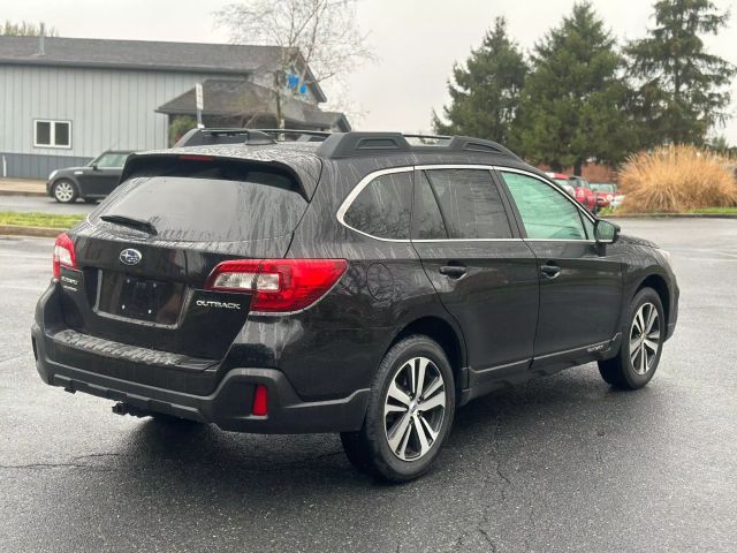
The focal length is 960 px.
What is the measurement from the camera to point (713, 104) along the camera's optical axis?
61438 millimetres

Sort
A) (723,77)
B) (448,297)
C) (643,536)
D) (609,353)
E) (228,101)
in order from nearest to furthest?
(643,536) → (448,297) → (609,353) → (228,101) → (723,77)

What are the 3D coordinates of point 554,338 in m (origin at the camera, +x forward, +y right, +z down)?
(5.75, 1.12, 0.37)

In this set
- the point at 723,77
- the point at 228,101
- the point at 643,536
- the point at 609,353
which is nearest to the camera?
the point at 643,536

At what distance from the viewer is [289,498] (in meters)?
4.47

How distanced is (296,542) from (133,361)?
44.2 inches

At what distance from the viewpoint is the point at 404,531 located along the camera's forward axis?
4082 mm

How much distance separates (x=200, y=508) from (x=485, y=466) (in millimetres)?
1540

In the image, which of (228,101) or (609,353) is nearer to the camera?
(609,353)

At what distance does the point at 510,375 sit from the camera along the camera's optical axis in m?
5.41

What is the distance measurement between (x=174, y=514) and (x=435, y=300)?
159 centimetres

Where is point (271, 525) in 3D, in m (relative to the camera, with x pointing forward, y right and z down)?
(4.12, -0.42, 1.07)

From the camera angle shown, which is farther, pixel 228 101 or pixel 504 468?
pixel 228 101

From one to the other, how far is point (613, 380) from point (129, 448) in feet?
11.2

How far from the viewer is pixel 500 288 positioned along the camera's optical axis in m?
5.20

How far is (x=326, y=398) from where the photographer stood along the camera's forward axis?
4.29 m

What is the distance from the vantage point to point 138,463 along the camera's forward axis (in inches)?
193

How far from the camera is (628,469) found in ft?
16.4

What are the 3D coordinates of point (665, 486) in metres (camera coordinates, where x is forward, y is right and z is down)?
(4.74, 1.47, 1.04)

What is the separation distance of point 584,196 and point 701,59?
35445 millimetres

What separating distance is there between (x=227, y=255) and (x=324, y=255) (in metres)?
0.43

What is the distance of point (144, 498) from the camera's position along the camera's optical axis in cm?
441

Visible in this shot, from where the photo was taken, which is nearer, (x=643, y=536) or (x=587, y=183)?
(x=643, y=536)
